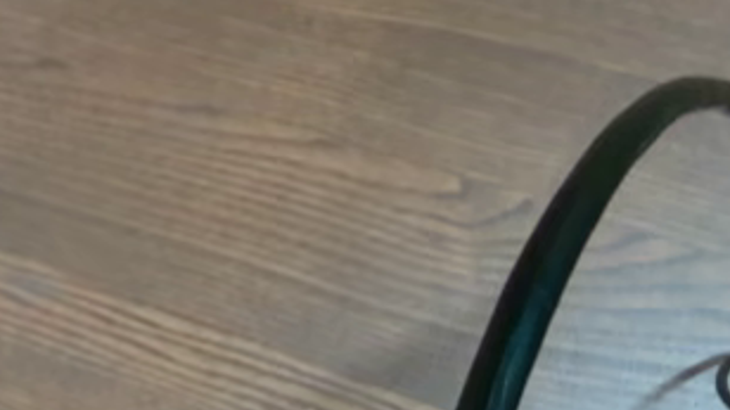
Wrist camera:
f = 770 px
depth to the point at x=233, y=408 ... 40.1 centimetres.
estimated depth of the point at x=311, y=77 ... 46.5 centimetres.
the point at x=311, y=77 / the point at x=280, y=176 distance ... 6.4 centimetres.
the point at x=719, y=285 → the point at x=615, y=100 length ... 11.8 centimetres.
front-most of the point at x=719, y=285, the point at x=280, y=176 ... The point at x=719, y=285.
true distance the point at x=266, y=330 to the point at x=233, y=408 ... 4.4 centimetres.
